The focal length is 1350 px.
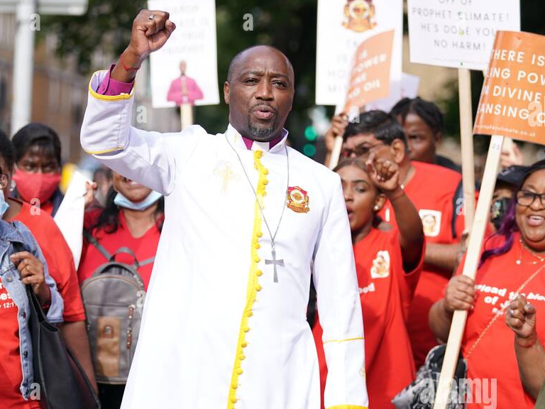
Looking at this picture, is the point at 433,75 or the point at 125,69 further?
the point at 433,75

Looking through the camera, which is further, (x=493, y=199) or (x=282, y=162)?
(x=493, y=199)

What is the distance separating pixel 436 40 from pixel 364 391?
3.29 m

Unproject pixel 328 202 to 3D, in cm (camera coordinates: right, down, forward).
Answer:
(22, -1, 520)

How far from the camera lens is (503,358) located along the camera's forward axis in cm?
620

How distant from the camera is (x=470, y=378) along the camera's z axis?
6333 millimetres

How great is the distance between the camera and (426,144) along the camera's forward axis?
8.74 m

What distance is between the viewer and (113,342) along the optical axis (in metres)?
6.73

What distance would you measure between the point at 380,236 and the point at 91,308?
1492mm

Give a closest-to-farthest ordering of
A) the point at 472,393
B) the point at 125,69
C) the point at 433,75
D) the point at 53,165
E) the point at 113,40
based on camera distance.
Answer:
1. the point at 125,69
2. the point at 472,393
3. the point at 53,165
4. the point at 113,40
5. the point at 433,75

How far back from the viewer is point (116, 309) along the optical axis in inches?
263

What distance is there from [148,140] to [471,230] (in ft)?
7.74

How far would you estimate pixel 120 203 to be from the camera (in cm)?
706

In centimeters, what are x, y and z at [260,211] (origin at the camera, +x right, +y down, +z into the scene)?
(-5, 3, 502)

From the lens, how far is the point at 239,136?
5.16m

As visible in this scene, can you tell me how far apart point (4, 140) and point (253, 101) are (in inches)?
77.7

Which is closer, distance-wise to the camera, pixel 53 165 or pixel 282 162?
pixel 282 162

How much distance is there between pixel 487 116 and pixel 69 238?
226cm

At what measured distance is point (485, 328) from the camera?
6317 millimetres

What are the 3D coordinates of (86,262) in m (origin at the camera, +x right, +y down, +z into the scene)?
(-0.98, 0.30, 7.06)

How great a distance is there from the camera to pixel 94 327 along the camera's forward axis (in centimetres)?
675

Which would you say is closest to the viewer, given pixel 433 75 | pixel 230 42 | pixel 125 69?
pixel 125 69

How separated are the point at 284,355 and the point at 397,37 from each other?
4003 mm
